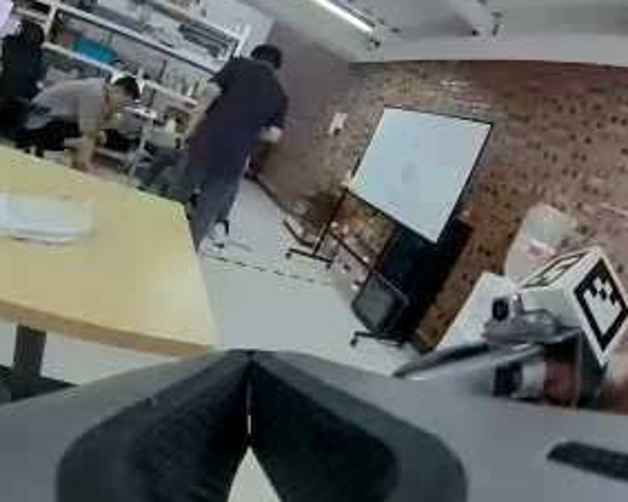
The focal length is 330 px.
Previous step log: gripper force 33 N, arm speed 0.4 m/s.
Depth estimate for pixel x=473, y=243, please. Answer: 2.58 m
In terms of depth, which comes first from the camera: pixel x=134, y=112 or the point at x=3, y=214? Answer: The point at x=3, y=214
How far from pixel x=458, y=41 is the point at x=3, y=214? Answer: 3.84 m
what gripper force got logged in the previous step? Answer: 33 N
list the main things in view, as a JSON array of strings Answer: ["black gripper fingers", "light wood table", "white dish-like item", "whiteboard on a stand", "two people", "shelves", "cube with black and white markers", "brick wall", "ceiling light"]
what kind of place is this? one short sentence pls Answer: It looks like an indoor workshop or lab with a brick wall and shelving.
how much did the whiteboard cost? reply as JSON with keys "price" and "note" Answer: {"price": null, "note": "can't tell the whiteboard's price from a photo"}
